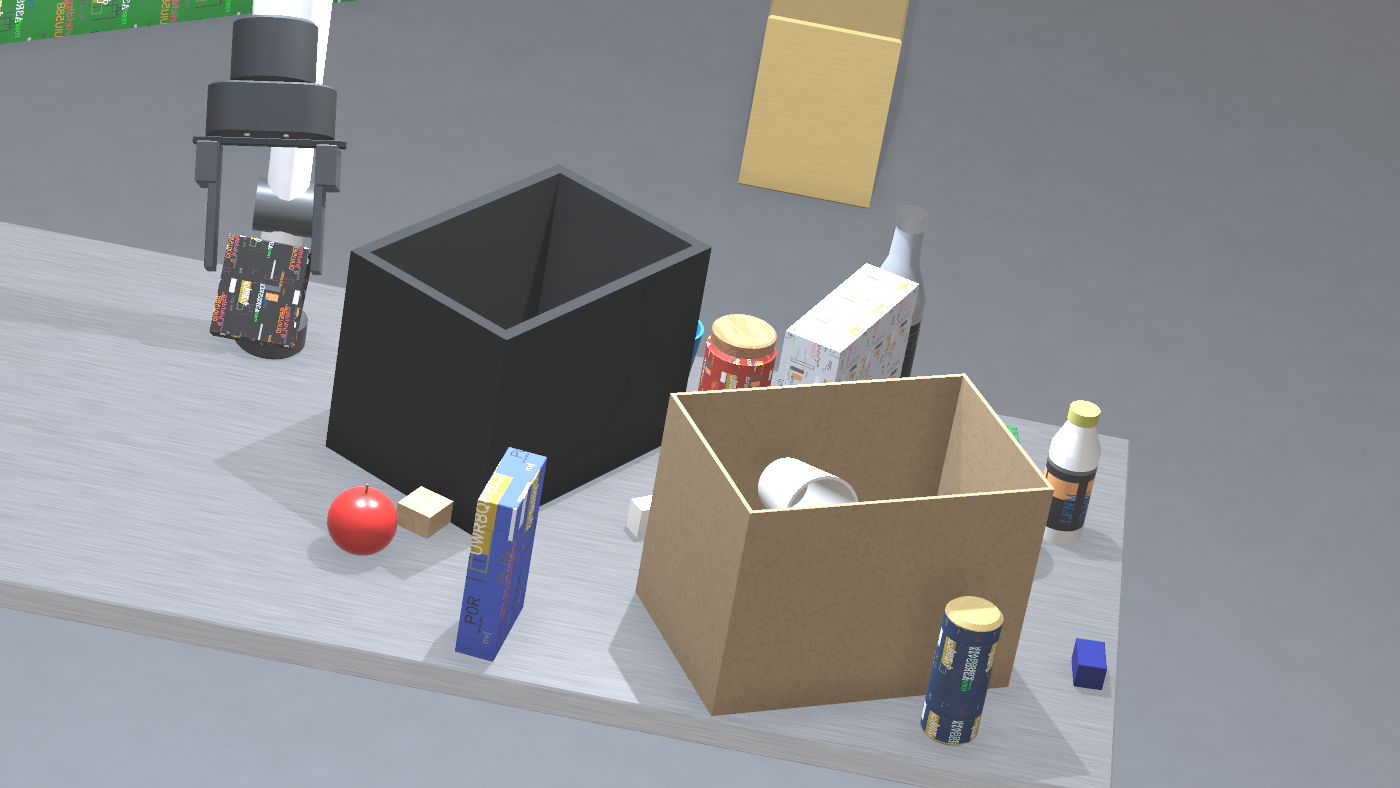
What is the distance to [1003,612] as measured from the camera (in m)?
3.898

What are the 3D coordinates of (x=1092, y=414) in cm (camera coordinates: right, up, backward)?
(38.1, -2.0, -412.2)

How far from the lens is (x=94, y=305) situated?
4.284 metres

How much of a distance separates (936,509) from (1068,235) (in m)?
2.850

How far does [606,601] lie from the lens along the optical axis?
396.9cm

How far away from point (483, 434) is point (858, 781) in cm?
143.3

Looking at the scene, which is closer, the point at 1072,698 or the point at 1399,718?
the point at 1072,698

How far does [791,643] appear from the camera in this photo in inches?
150.58

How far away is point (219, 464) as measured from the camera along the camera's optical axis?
13.345ft

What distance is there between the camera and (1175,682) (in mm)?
5578

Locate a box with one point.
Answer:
(261, 292)

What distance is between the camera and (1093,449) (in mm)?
4134

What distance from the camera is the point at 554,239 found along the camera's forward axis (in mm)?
4244

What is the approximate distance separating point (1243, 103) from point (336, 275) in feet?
5.760

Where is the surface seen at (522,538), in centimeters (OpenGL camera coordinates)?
(-16.0, -13.1, -383.7)

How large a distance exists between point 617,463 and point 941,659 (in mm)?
493

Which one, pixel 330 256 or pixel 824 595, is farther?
pixel 330 256

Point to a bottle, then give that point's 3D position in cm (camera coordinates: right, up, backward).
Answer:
(1072, 472), at (36.3, -7.7, -413.8)

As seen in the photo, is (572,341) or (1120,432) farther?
(1120,432)
